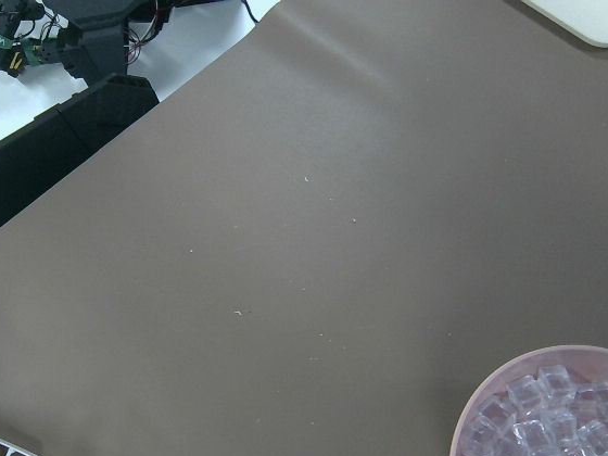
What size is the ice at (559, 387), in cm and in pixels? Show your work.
Physical size ≈ 3.2 cm
Edge pixels: (550, 367), (566, 403)
Size in pixels = √((566 − 550)² + (403 − 367)²) = 39 px
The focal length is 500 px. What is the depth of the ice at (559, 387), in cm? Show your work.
Distance from the camera = focal length × physical size ÷ size in pixels = 500 × 3.2 ÷ 39 = 41.0 cm
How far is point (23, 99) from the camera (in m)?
0.759
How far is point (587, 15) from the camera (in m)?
0.600
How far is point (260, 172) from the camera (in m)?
0.560
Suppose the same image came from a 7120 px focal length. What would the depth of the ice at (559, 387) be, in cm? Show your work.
Distance from the camera = focal length × physical size ÷ size in pixels = 7120 × 3.2 ÷ 39 = 584.2 cm
